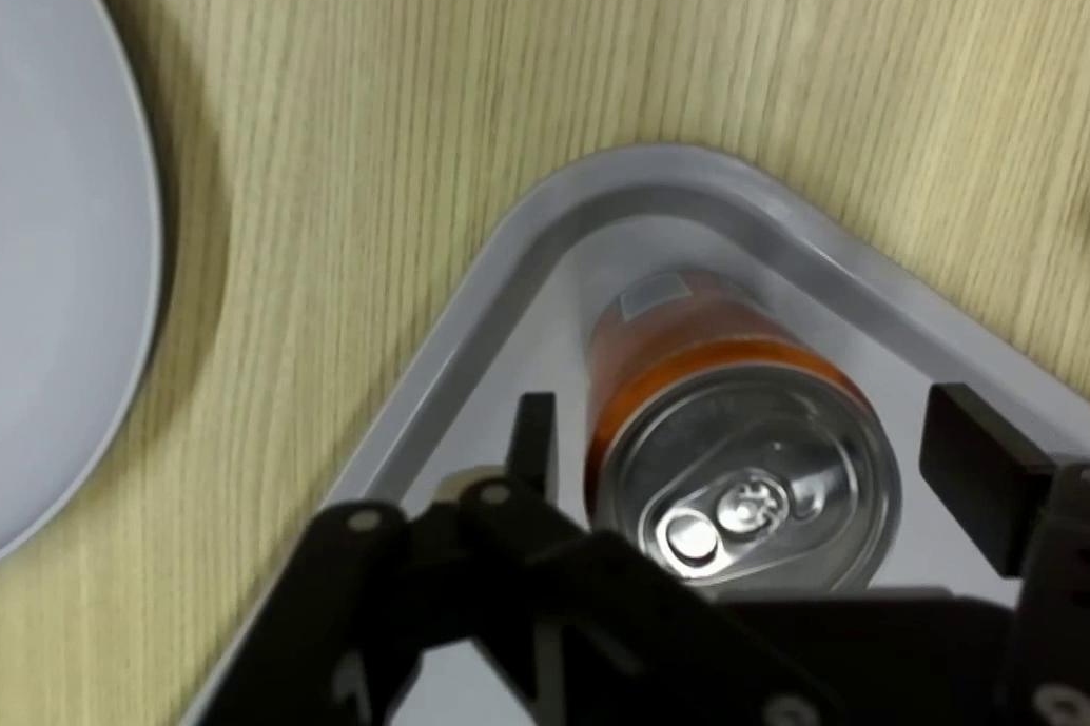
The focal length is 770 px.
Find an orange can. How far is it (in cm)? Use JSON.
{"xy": [740, 466], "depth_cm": 13.9}
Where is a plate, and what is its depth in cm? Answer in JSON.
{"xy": [37, 169], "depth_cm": 22.2}
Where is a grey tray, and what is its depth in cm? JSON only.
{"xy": [656, 208], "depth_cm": 22.7}
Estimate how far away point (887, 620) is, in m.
0.09
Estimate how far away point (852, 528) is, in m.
0.14
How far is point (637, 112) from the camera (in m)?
0.23
